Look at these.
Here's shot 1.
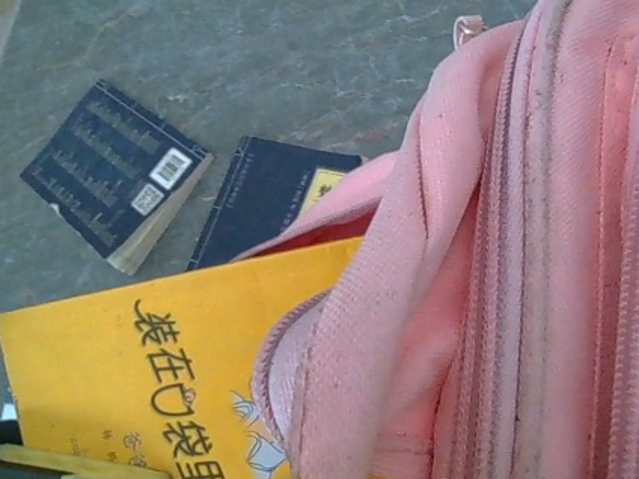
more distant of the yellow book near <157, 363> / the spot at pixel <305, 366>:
The yellow book near <157, 363>.
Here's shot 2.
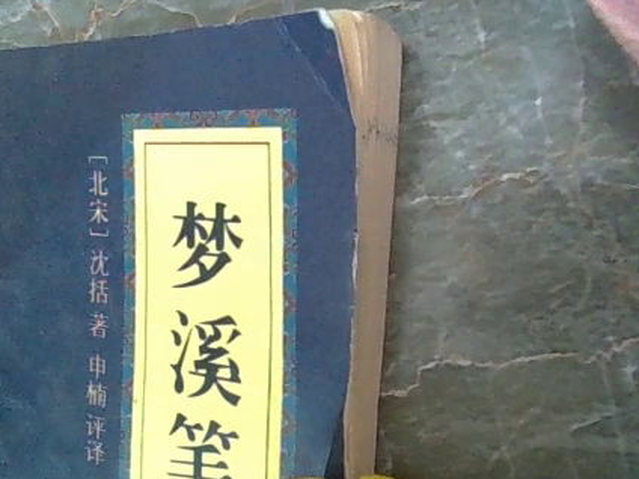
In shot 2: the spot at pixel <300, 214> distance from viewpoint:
91 millimeters.
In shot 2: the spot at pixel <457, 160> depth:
89 millimeters.
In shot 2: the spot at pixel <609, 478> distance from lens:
80 millimeters.
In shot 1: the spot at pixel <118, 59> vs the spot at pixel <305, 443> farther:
The spot at pixel <118, 59>.
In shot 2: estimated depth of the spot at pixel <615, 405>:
79 millimeters.
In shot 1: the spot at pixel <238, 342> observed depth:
225 millimeters.
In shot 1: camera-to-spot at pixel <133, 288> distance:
229 millimeters.
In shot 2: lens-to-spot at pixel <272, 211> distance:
93 millimeters.
